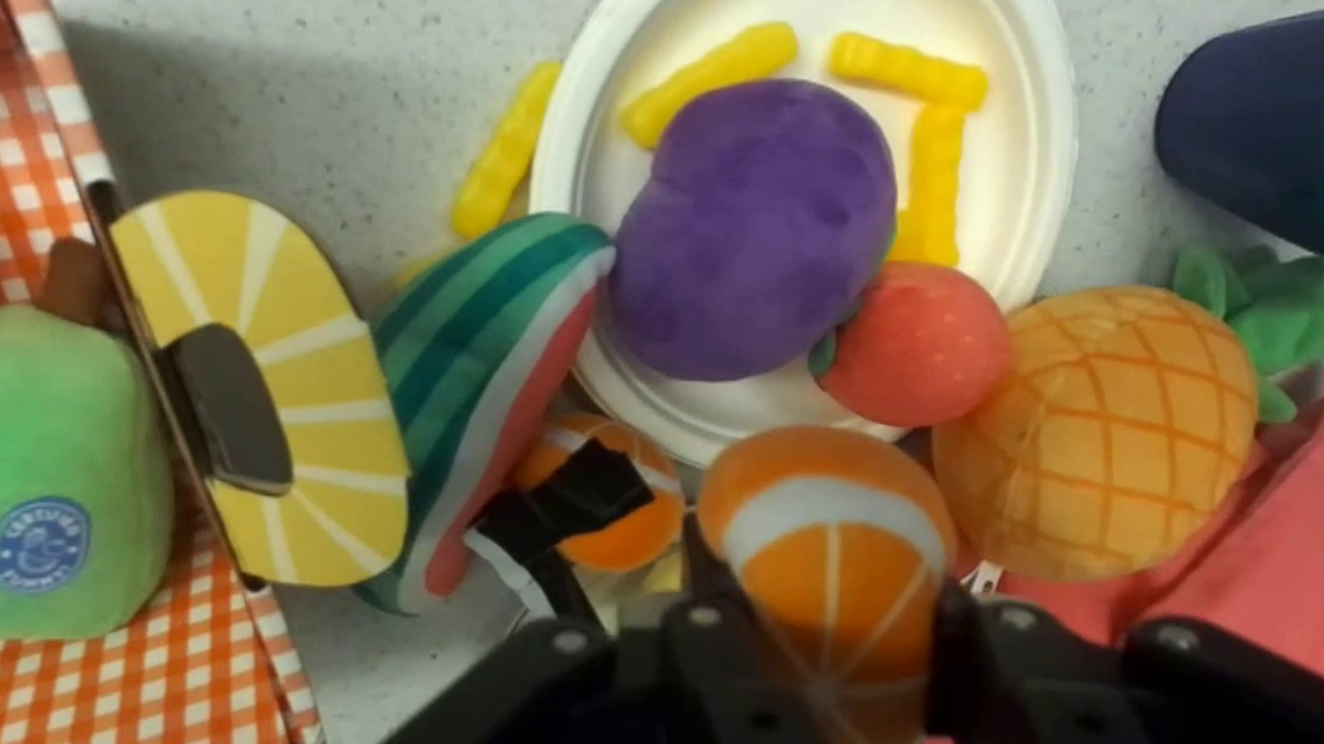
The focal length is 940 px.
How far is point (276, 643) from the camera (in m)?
0.203
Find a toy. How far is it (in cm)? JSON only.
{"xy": [832, 511], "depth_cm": 14.5}
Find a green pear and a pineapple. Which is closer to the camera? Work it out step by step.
Green pear: pixel (27, 486), depth ≈ 20.9 cm
Pineapple: pixel (1097, 434), depth ≈ 26.2 cm
Compare the depths: 20.9 < 26.2
Closer to the camera: green pear
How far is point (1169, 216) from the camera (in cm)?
33.9
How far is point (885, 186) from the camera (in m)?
0.243
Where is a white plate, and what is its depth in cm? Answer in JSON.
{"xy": [1051, 114], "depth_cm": 29.0}
